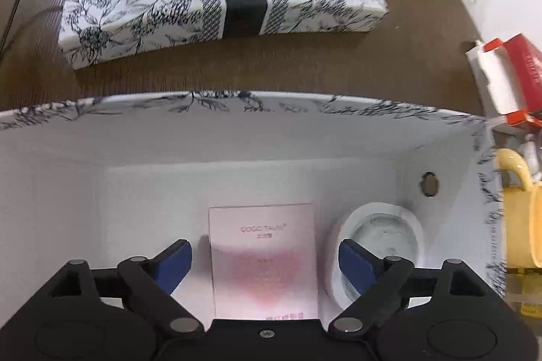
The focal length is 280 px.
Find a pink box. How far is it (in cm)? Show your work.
Position in the image: (262, 248)
Edges: (212, 265), (316, 261)
Size in pixels = √((316 − 212)² + (265 − 261)²) = 104 px
True size ≈ 6.7 cm
Depth = focal length × true size ÷ size in pixels = 280 × 6.7 ÷ 104 = 18.0 cm
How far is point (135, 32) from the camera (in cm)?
16.2
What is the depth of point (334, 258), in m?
0.165
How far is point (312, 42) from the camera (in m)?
0.225
